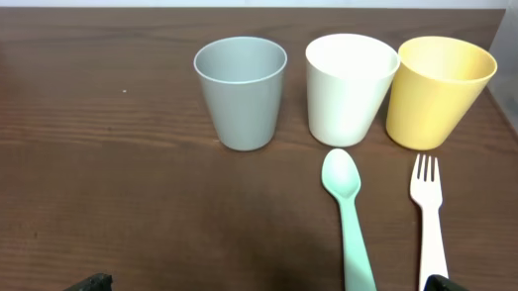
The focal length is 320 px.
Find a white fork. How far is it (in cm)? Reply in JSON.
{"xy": [424, 186], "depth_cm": 27.7}
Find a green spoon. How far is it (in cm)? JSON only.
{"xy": [341, 174], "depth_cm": 28.1}
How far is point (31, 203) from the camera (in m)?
0.275
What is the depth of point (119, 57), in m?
0.440
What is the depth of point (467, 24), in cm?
49.8
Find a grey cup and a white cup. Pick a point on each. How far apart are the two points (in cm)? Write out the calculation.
Grey cup: pixel (239, 62), depth ≈ 30.1 cm
White cup: pixel (352, 59), depth ≈ 30.4 cm
Difference in the image plane ≈ 10.7 cm
Depth difference = 30.4 − 30.1 = 0.3 cm
Distance = √(difference in the image plane² + depth difference²) = √(10.7² + 0.3²) = 10.7 cm
